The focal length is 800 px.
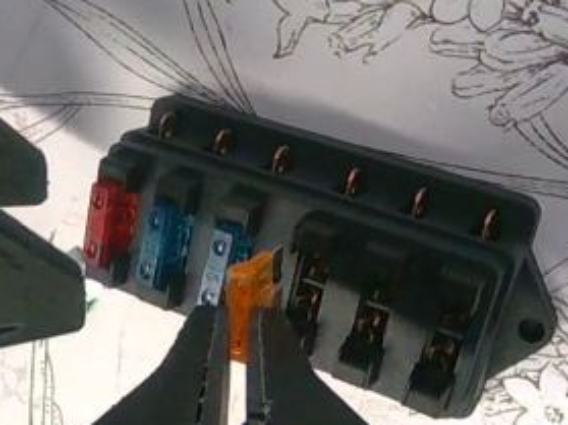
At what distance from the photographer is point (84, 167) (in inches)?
8.60

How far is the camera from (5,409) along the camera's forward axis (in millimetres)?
250

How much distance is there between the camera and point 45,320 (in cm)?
14.8

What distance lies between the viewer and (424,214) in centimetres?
16.9

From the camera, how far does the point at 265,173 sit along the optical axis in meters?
0.174

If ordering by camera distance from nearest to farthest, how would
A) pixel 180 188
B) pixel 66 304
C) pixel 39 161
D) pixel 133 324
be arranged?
1. pixel 66 304
2. pixel 180 188
3. pixel 39 161
4. pixel 133 324

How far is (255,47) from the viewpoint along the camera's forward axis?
0.192m

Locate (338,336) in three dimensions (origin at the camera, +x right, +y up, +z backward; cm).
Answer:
(1.1, -2.6, -16.8)

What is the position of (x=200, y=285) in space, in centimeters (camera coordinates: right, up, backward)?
(-1.8, -1.6, -17.4)

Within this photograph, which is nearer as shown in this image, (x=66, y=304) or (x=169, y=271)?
(x=66, y=304)

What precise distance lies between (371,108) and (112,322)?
0.097m

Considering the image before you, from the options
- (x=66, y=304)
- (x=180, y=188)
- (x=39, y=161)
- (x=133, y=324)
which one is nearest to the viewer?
(x=66, y=304)

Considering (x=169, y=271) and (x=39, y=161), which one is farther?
(x=39, y=161)

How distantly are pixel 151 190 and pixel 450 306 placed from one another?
0.068 meters

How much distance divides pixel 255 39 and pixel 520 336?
3.57 inches

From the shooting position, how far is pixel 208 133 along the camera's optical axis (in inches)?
7.36

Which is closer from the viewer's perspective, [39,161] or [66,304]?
[66,304]

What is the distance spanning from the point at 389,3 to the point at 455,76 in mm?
22

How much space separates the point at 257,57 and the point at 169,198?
0.044m

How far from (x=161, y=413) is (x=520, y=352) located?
0.106 metres

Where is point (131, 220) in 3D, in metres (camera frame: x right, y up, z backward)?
(-0.034, -0.002, -0.178)

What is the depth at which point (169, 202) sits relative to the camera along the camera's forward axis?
0.172 meters

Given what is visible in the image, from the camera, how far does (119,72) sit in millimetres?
208
